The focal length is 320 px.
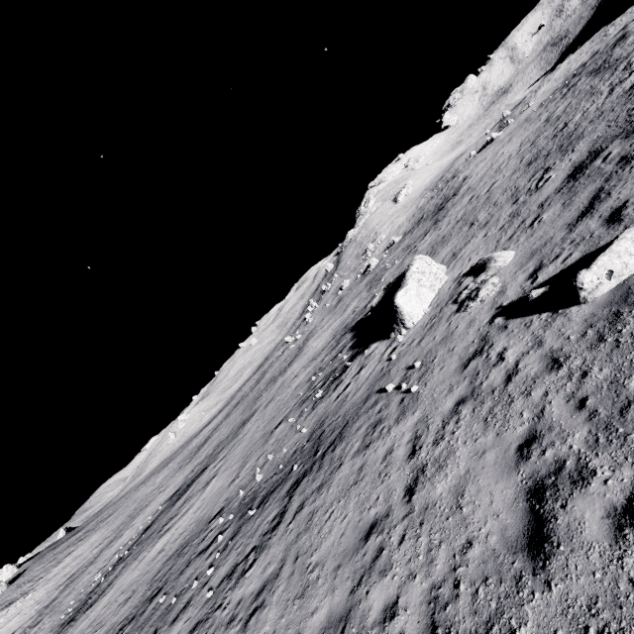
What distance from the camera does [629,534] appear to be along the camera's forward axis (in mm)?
4070

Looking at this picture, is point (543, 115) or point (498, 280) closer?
point (498, 280)

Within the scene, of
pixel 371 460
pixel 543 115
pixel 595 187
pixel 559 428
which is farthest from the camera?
pixel 543 115

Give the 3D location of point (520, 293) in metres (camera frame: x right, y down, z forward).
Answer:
(6.89, -0.79, 10.73)

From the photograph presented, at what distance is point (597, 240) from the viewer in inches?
379

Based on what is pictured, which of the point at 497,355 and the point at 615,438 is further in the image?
the point at 497,355

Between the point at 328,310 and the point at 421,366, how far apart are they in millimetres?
47017

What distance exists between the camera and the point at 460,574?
532 cm

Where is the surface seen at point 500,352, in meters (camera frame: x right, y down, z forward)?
(5.29, 1.01, 9.12)

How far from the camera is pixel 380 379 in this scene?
566 inches

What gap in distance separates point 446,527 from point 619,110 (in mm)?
24125

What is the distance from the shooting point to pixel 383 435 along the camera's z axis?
1051cm

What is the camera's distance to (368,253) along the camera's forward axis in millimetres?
70188

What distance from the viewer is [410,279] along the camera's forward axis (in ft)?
57.0

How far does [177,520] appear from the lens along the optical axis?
2322cm

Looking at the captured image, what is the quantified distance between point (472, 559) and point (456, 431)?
10.0 feet

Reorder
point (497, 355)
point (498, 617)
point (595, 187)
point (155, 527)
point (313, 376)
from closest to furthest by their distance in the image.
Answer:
point (498, 617) < point (497, 355) < point (595, 187) < point (313, 376) < point (155, 527)

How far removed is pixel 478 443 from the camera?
717 cm

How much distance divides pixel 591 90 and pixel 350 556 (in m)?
37.0

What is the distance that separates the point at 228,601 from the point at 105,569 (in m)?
29.8

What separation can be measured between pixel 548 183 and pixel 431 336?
12378 millimetres

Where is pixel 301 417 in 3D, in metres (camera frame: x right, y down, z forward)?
(-0.95, 6.20, 19.56)

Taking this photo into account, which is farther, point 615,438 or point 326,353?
point 326,353
